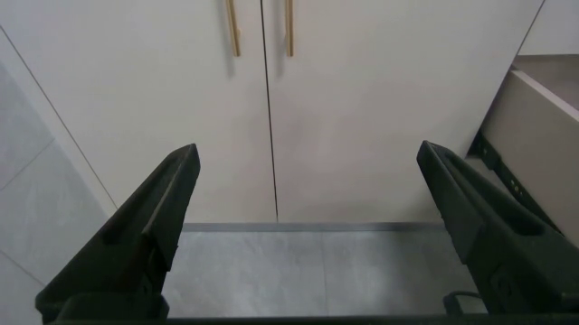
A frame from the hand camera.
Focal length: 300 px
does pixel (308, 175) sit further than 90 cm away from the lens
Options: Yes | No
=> No
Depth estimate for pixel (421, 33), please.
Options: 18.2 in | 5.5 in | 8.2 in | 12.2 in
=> 18.2 in
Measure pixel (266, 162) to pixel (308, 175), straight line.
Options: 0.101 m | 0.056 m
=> 0.101 m
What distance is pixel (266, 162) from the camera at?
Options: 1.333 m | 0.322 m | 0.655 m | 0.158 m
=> 0.655 m
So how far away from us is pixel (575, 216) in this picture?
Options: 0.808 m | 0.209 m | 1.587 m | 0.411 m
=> 0.411 m
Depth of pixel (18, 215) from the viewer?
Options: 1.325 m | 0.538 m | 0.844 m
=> 0.538 m
